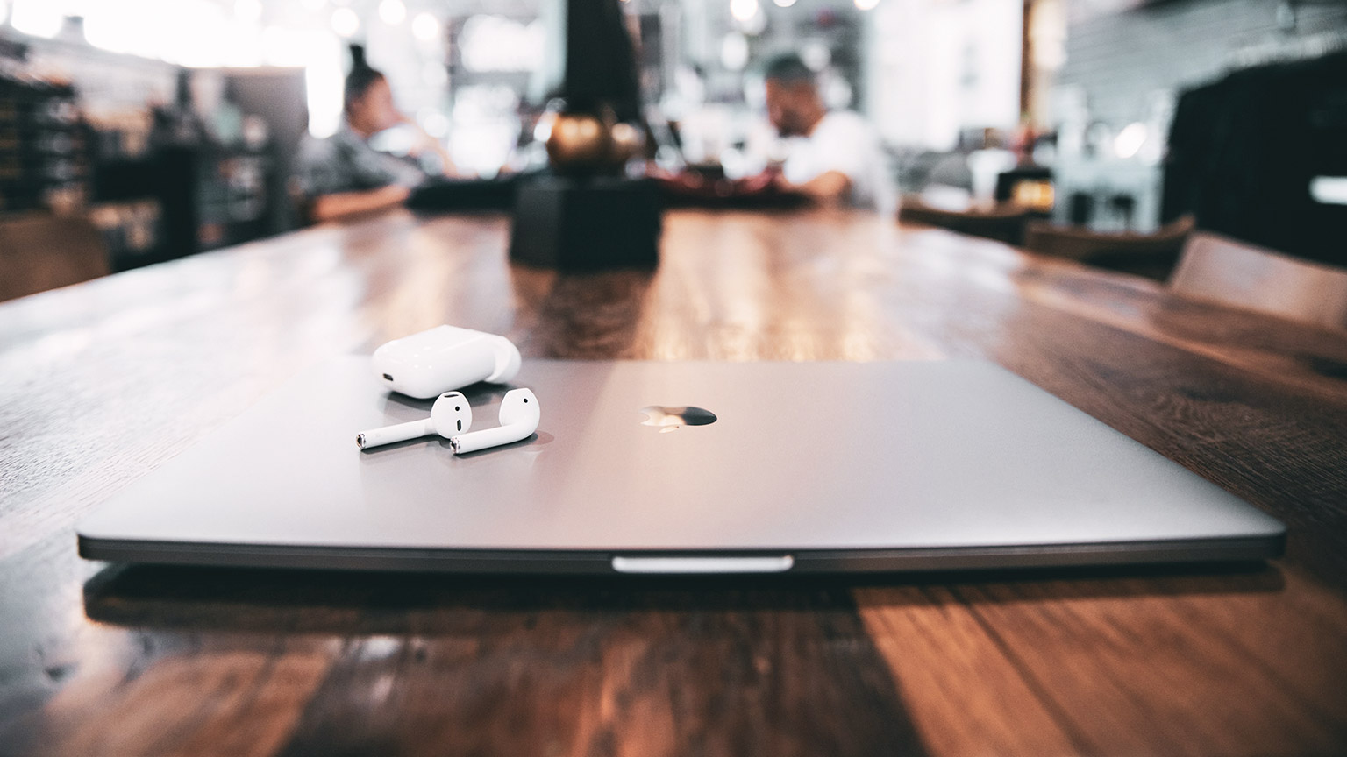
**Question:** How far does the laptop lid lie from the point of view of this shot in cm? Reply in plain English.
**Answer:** 24.2 centimeters or so.

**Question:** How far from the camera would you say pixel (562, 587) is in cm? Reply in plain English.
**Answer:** Approximately 23.0 centimeters.

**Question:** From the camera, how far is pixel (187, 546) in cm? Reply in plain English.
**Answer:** Roughly 22.4 centimeters from the viewpoint.

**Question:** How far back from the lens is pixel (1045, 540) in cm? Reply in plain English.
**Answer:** 22.6 centimeters, roughly.

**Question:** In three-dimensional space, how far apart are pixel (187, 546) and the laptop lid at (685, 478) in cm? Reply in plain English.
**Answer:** It's about 12.0 centimeters.

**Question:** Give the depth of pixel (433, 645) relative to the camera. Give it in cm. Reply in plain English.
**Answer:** Depth: 21.5 centimeters.

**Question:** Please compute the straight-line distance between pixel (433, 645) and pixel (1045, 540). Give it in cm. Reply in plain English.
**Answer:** Straight line: 14.5 centimeters.

